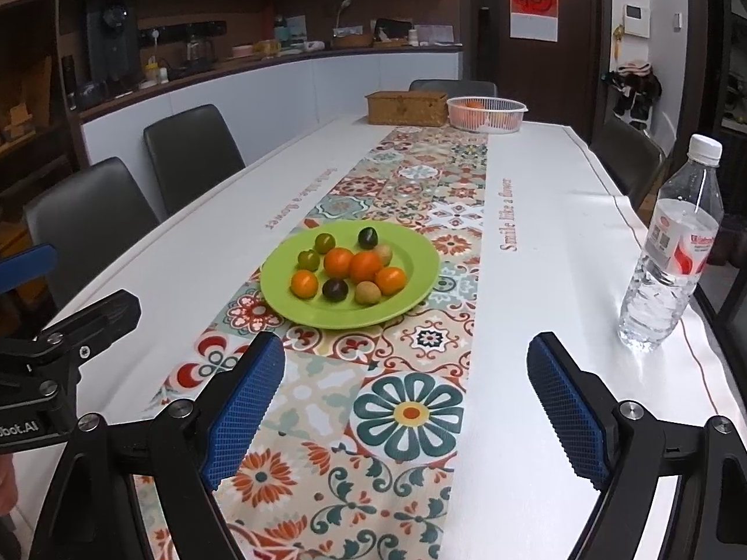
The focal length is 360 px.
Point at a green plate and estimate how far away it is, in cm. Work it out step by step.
Location: (415, 254)
Edge pixels: (260, 277), (438, 271)
Apparent size = sqrt((438 - 260)^2 + (277 - 271)^2) = 178 px
Real size: about 21.5 cm
Distance = focal length * real size / apparent size = 360 * 21.5 / 178 = 43.5 cm
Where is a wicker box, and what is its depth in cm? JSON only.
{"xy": [389, 107], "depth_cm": 112.0}
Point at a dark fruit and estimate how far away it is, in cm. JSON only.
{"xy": [334, 289], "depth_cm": 38.7}
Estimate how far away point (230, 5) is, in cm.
164.8
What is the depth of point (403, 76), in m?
1.959
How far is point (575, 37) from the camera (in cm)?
197.9
